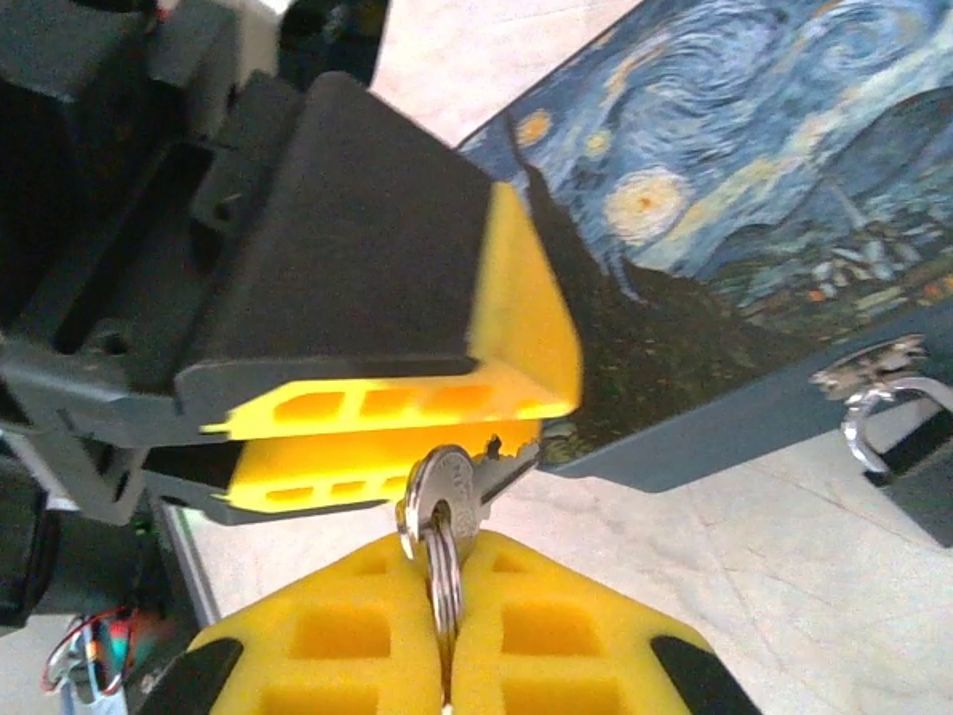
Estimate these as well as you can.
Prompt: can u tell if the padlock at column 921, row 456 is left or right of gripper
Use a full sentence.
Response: Relative to the gripper, the padlock at column 921, row 456 is on the right.

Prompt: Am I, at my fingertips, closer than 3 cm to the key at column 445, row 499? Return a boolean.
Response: true

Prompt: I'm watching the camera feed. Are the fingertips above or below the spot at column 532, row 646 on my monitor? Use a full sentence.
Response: In the frame, the fingertips are above the spot at column 532, row 646.

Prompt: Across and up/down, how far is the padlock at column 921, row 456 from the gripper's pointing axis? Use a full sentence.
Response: The sideways and vertical offset from the gripper's axis to the padlock at column 921, row 456 is 120 mm to the right and 24 mm down.

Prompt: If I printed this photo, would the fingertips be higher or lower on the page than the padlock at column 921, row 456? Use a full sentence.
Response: The fingertips are lower in the photo.

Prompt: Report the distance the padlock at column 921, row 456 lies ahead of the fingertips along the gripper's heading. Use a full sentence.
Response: Along the gripper's pointing direction, the padlock at column 921, row 456 lies ahead of the fingertips by 59 mm.

